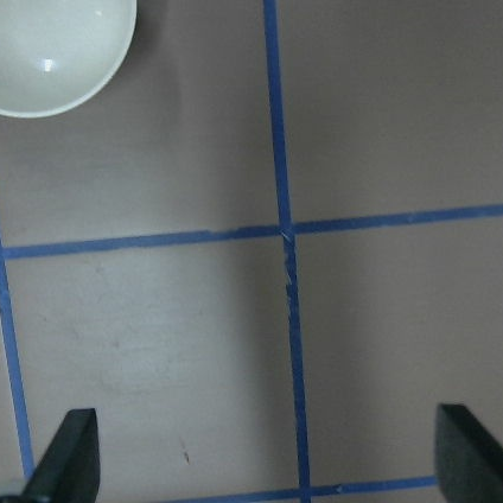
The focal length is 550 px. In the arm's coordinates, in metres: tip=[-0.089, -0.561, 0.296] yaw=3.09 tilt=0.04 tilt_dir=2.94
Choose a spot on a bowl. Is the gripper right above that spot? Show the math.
Bowl: at (20, 17)
Spot straight below the gripper: (223, 247)
Offset right in the image ~ -0.154 m
Offset up in the image ~ 0.184 m
Image right, in the arm's axes = (cos(yaw), sin(yaw)) = (cos(3.09), sin(3.09)) = (-0.999, 0.052)
Image up, in the arm's axes = (-sin(yaw), cos(yaw)) = (-0.052, -0.999)
Move = offset right * image right + offset up * image up = -0.154 * (-0.999, 0.052) + 0.184 * (-0.052, -0.999) = (0.144, -0.192) m
New position = tip + move = (-0.089, -0.561) + (0.144, -0.192) = (0.055, -0.753) m
Length of the move = sqrt(0.144**2 + (-0.192)**2) = 0.240 m
Lined up (within 0.02 m)? 0.240 >= 0.02, so no
